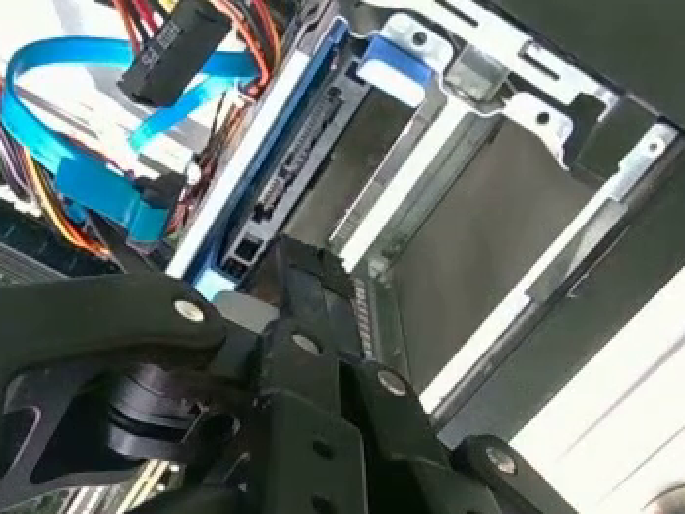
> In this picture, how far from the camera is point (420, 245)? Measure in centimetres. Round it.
36
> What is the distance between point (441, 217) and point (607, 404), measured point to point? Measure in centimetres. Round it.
16
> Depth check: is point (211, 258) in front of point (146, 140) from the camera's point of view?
yes
